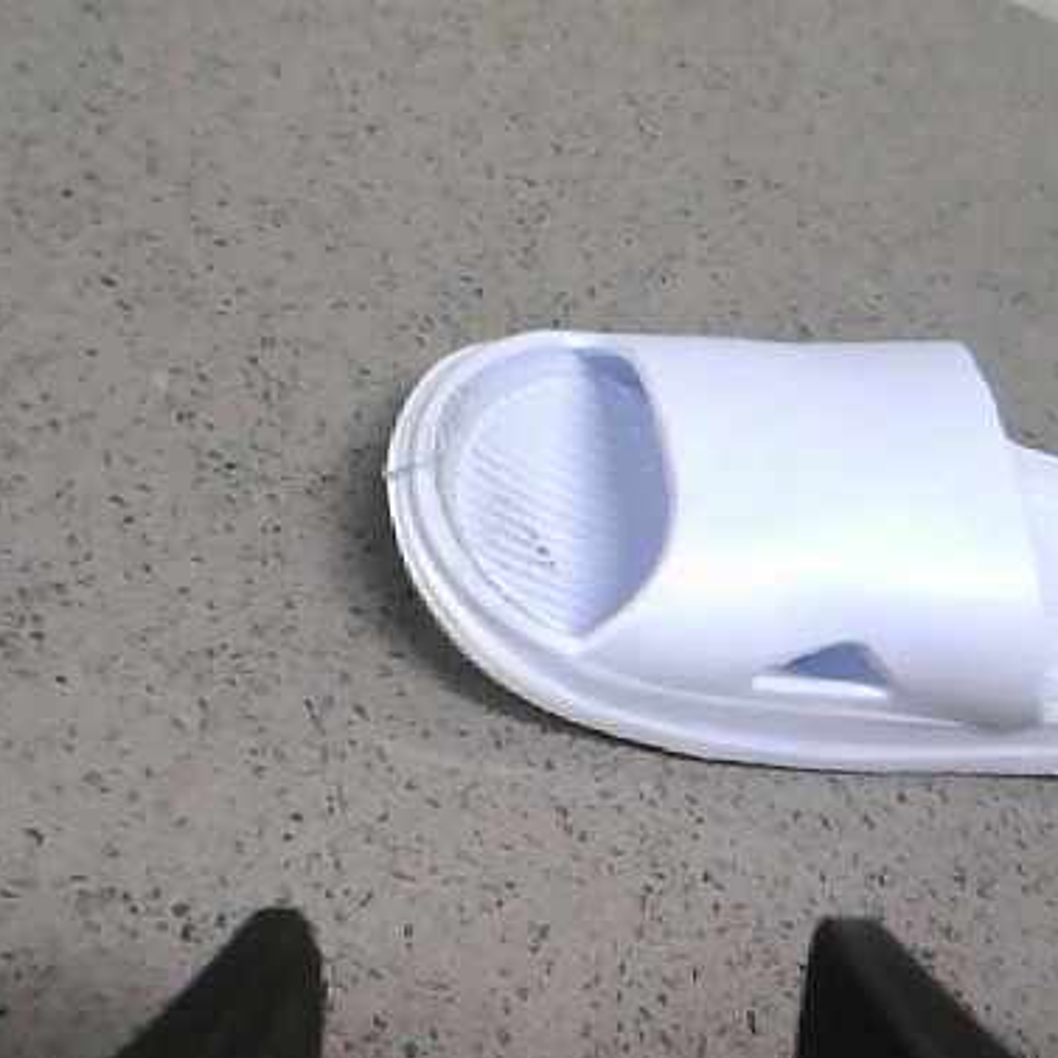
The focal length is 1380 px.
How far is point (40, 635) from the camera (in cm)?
23.9
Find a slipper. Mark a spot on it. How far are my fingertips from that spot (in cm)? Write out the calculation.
Where the fingertips would meet: at (569, 1011), depth ≈ 11.6 cm
Slipper: at (775, 554), depth ≈ 25.9 cm
Forward = object depth - fingertip depth = 25.9 - 11.6 = 14.3 cm
Right of the fingertips ≈ 3.8 cm
Down from the fingertips ≈ -4.5 cm
Straight-line distance = √(forward² + right² + down²) = √(14.3² + 3.8² + (-4.5)²) = 15.5 cm
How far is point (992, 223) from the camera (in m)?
0.44
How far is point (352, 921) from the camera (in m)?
0.24
